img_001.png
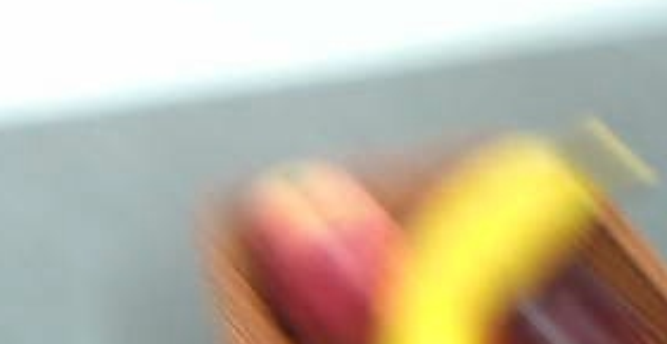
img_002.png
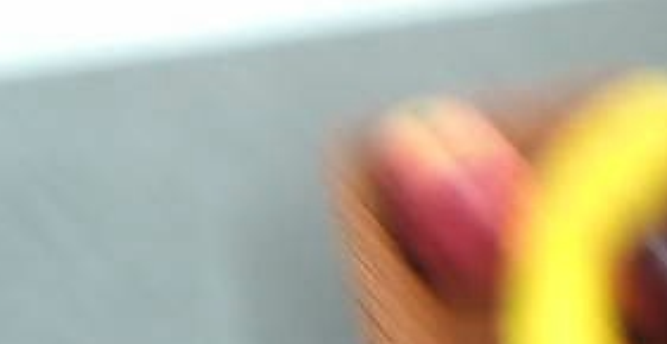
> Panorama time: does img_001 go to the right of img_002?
yes
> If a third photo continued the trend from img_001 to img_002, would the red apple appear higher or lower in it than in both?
higher
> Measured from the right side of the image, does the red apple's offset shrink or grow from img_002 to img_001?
grow
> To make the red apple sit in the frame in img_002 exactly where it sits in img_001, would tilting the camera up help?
yes
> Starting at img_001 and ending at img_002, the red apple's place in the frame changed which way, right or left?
right
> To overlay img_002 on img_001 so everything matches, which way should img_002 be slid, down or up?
down
